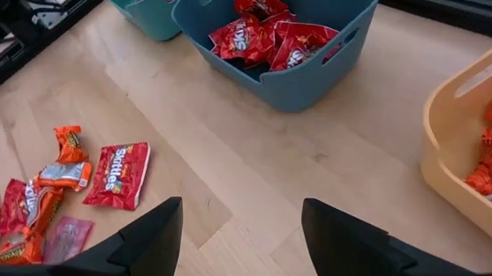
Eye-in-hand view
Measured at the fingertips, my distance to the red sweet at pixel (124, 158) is 10.7 inches.
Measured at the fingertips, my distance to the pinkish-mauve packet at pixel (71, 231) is 11.7 inches.
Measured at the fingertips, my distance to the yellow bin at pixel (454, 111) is 8.1 inches.
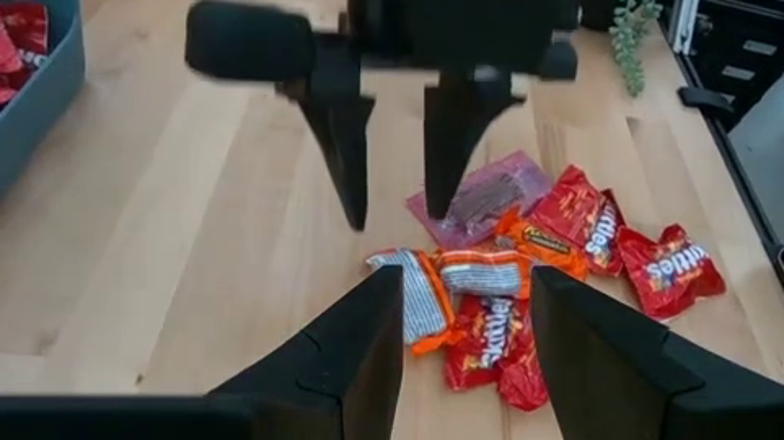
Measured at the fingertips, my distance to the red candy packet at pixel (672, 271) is 11.8 inches.
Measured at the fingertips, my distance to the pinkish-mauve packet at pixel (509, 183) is 11.8 inches.
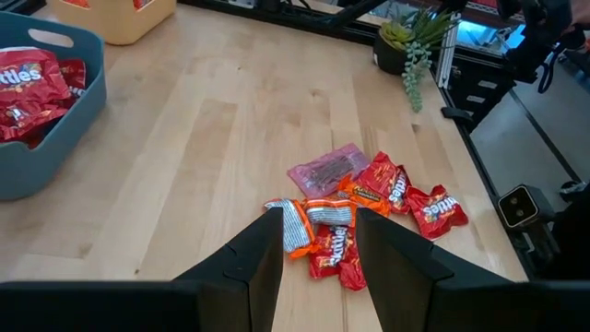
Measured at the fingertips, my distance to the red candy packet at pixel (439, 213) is 11.8 inches.
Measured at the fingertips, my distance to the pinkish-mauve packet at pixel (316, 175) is 10.6 inches.
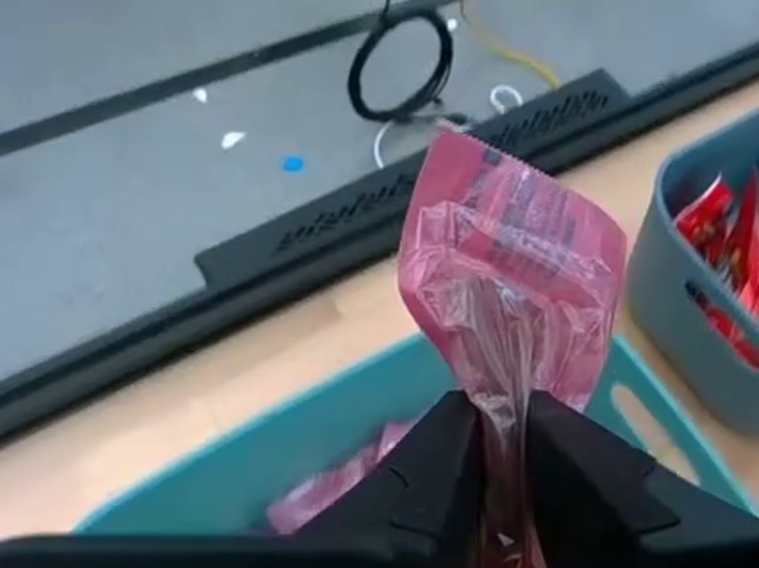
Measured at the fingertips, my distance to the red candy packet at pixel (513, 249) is 1.3 inches.
